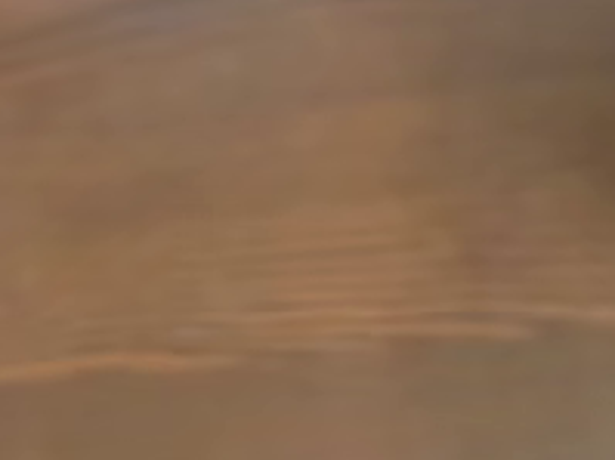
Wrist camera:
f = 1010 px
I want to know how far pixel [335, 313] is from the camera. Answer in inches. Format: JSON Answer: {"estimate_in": 21.5}
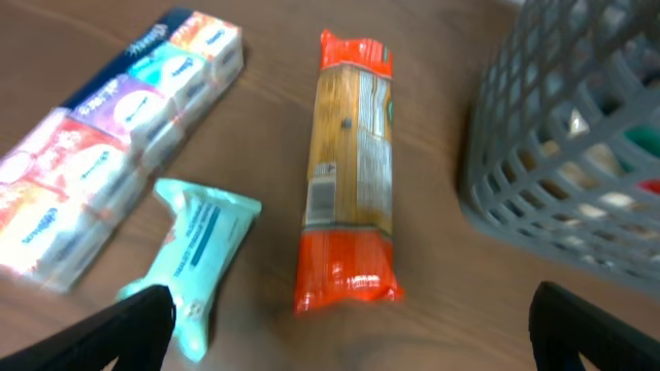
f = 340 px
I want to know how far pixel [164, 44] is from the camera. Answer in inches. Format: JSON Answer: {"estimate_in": 11.8}
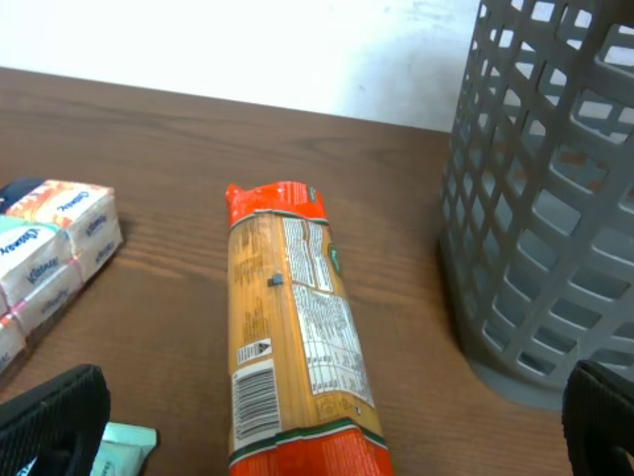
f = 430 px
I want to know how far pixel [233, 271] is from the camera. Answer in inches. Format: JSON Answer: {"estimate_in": 12.2}
